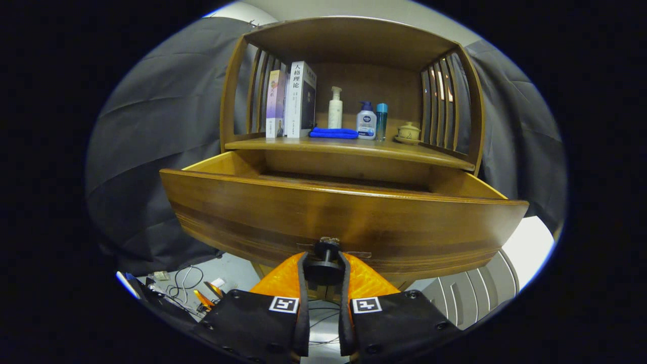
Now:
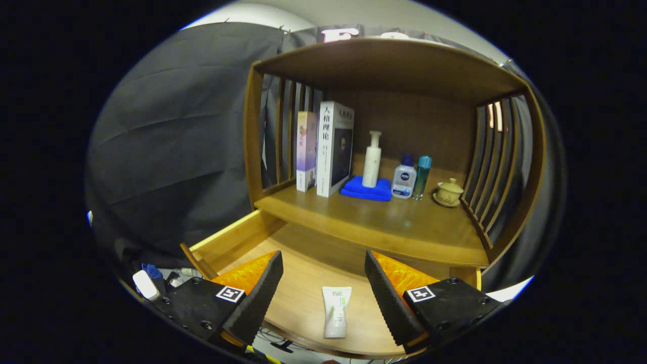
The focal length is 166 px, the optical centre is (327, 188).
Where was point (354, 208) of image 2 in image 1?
[327, 141]
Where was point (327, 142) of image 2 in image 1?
[297, 89]
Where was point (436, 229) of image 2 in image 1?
[409, 149]
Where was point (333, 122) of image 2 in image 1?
[303, 75]
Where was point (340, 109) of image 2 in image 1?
[308, 69]
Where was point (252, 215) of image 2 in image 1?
[225, 155]
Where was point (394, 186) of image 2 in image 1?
[358, 128]
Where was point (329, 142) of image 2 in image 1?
[299, 90]
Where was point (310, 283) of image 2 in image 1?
hidden
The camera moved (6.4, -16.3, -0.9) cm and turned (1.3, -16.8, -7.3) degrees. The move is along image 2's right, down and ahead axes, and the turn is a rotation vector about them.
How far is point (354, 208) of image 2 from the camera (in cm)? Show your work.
In image 1: (327, 141)
Lens distortion: too large to triangulate
Depth ≈ 37.2 cm
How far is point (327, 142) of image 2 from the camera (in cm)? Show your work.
In image 1: (297, 89)
Lens distortion: too large to triangulate
Depth ≈ 37.3 cm
